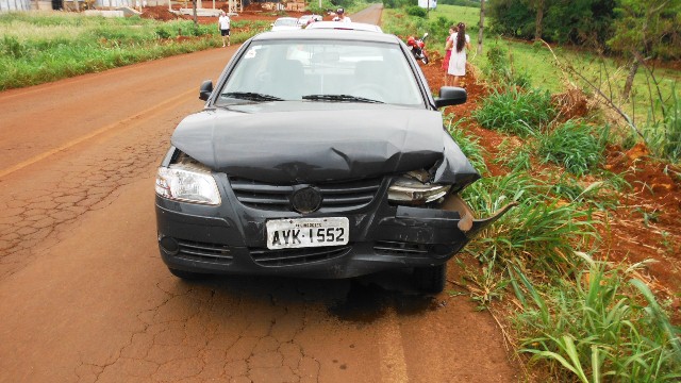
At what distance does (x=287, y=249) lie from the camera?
8.45 feet

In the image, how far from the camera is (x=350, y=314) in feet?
9.91

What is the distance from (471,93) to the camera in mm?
11250

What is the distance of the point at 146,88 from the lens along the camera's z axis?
1164 centimetres

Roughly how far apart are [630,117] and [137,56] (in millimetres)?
15356

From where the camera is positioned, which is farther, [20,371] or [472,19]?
[472,19]

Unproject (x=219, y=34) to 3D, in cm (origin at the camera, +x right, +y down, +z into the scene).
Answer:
(-718, -933, 2975)

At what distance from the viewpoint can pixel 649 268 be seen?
3.71m

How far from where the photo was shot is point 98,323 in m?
2.88

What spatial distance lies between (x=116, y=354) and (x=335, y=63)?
8.33ft

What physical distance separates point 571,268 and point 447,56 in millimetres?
9160

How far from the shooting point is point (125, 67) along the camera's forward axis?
1578 cm

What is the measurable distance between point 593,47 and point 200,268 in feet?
27.0

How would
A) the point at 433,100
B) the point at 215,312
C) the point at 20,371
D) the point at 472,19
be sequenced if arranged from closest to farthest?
the point at 20,371 → the point at 215,312 → the point at 433,100 → the point at 472,19

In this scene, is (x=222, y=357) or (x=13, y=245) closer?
(x=222, y=357)

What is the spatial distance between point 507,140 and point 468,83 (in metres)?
6.35

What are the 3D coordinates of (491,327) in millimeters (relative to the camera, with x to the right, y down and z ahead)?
(892, 803, 2963)

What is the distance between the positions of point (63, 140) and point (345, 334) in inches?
226

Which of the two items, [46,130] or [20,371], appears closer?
[20,371]

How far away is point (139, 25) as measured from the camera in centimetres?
3197

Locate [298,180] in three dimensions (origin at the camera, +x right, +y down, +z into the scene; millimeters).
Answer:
(-209, -56, 2488)

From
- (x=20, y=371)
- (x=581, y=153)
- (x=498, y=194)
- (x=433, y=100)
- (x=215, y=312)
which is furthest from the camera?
(x=581, y=153)

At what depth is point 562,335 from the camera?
2.58 metres
